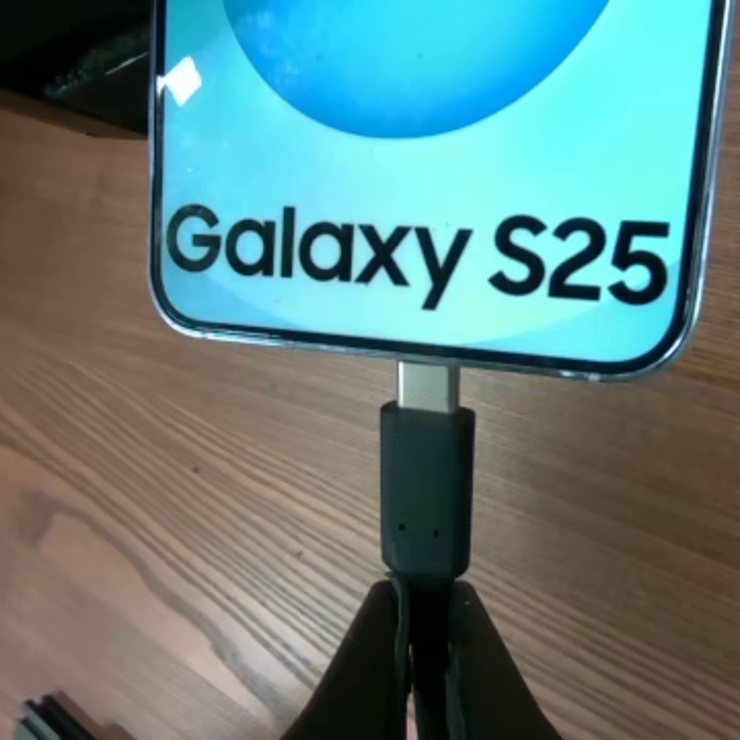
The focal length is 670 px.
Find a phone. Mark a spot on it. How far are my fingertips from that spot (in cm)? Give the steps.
Where the fingertips would meet: pixel (424, 613), depth ≈ 9.5 cm
Phone: pixel (434, 157), depth ≈ 7.7 cm
Forward = object depth − fingertip depth = 7.7 − 9.5 = -1.8 cm
Right of the fingertips ≈ 0.1 cm
Down from the fingertips ≈ -5.9 cm
Distance = √(forward² + right² + down²) = √((-1.8)² + 0.1² + (-5.9)²) = 6.2 cm
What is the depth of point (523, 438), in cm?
34.5
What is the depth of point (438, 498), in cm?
8.9
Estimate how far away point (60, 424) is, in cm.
52.8
